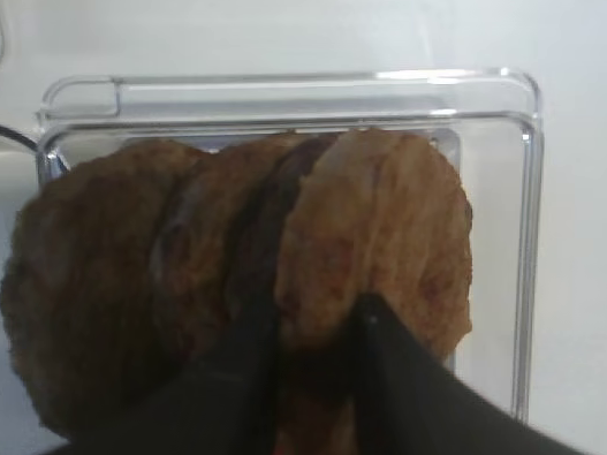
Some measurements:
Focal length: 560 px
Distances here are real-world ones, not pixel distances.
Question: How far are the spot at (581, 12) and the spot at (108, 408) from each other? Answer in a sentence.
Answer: The real-world distance between the spot at (581, 12) and the spot at (108, 408) is approximately 195 mm.

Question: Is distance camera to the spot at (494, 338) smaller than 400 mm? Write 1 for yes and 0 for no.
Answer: 1

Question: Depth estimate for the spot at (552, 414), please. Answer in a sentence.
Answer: The z-distance from the camera to the spot at (552, 414) is 228 mm.

